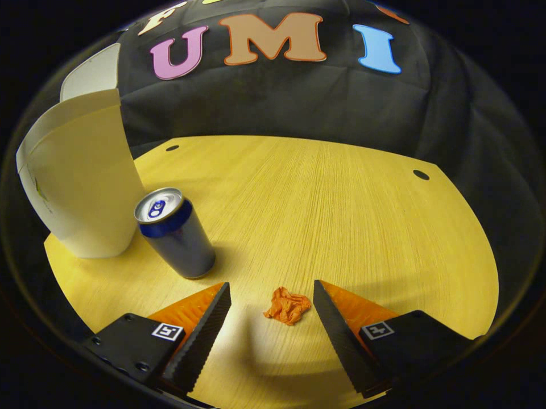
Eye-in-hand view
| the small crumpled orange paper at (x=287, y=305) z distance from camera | 0.154 m. |
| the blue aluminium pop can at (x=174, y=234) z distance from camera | 0.139 m. |
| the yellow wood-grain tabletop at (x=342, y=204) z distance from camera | 0.296 m. |
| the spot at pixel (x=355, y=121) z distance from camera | 0.545 m. |
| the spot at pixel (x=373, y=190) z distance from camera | 0.339 m. |
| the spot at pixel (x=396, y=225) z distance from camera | 0.256 m. |
